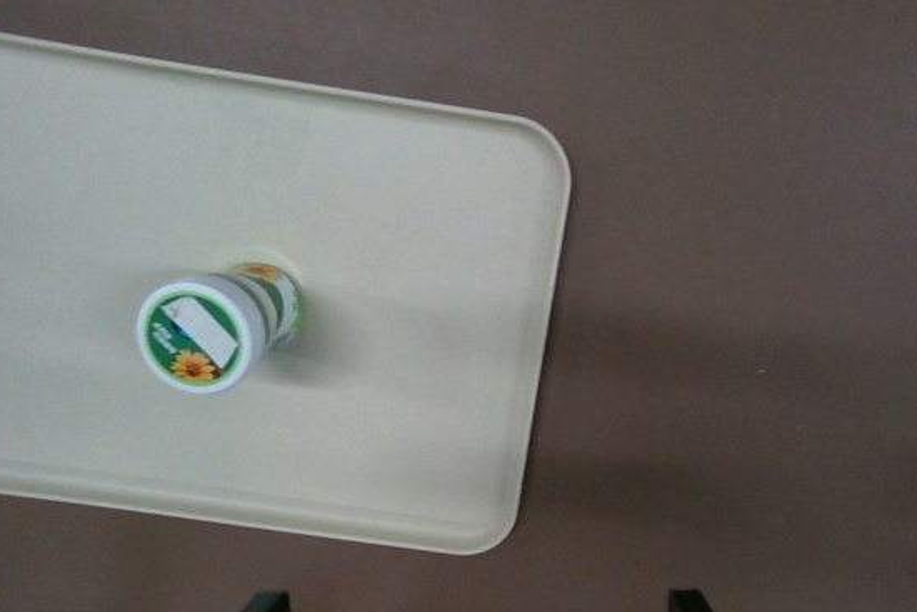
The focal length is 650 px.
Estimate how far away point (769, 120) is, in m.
0.351
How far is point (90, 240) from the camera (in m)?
0.365
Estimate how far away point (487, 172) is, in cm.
35.6
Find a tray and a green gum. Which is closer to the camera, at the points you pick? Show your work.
Tray: at (415, 224), depth: about 36.4 cm
Green gum: at (207, 329), depth: about 28.1 cm
Compare the depths: 28.1 < 36.4
Answer: green gum
